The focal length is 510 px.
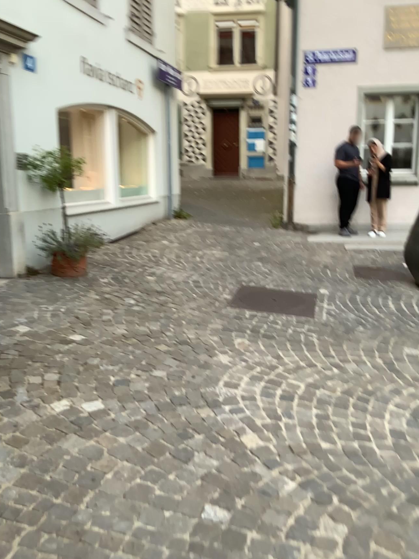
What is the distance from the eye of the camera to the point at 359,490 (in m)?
2.32

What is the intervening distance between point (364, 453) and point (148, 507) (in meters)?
1.17

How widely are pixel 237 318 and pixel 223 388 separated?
4.73ft

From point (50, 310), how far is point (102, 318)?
461mm

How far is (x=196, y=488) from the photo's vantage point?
7.28ft

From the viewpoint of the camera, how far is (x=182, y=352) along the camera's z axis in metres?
3.70

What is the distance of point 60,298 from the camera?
4.75m

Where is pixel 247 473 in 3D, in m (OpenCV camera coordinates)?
(0.17, 0.88, 2.35)

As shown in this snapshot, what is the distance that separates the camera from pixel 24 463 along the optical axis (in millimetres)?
2283

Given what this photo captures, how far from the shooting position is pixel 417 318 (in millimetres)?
4876

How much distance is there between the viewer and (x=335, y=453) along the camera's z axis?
2589 mm

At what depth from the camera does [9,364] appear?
10.7 ft

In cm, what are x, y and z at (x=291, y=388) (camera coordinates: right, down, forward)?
(52, 69, 325)

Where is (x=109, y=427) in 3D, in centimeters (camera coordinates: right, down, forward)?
(-50, 75, 261)

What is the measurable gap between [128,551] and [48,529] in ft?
1.04

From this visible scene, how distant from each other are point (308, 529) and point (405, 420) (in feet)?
4.10

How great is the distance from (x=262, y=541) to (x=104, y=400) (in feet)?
4.09

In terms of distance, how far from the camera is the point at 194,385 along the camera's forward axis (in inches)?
125
